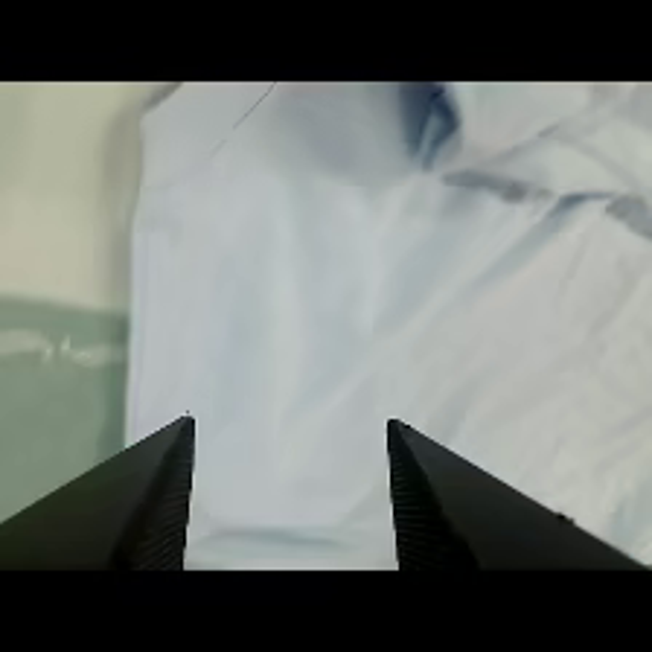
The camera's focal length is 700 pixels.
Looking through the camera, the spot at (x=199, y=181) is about 26.5 cm away.
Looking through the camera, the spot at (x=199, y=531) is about 32.7 cm away.
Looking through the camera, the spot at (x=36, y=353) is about 25.3 cm away.
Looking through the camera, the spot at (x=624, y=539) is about 58.2 cm away.
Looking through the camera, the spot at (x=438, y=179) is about 32.9 cm away.
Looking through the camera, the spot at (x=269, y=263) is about 29.5 cm away.
